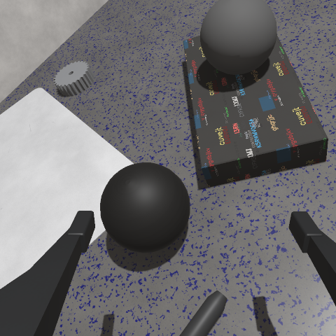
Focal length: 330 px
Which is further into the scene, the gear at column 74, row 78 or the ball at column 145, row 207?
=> gear
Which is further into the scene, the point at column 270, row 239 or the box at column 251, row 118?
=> box at column 251, row 118
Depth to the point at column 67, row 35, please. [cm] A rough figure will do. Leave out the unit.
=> 86
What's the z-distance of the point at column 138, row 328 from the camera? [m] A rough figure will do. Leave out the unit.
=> 0.23
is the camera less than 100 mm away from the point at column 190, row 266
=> No.
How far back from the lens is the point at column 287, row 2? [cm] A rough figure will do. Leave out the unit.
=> 41
